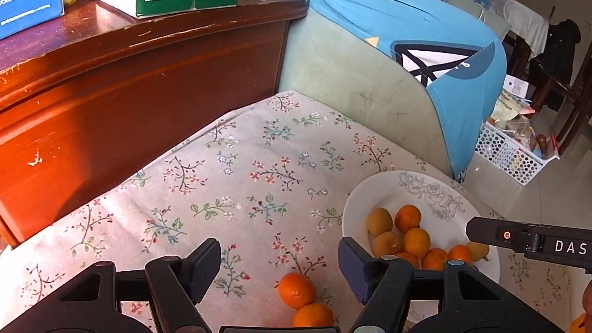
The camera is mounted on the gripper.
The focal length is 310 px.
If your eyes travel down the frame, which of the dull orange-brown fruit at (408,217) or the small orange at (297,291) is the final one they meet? the small orange
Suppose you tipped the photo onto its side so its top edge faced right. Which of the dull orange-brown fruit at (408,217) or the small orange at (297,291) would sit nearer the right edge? the dull orange-brown fruit
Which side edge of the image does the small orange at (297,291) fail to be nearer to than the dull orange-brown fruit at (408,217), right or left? right
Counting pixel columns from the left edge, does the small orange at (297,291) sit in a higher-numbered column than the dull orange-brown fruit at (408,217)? no
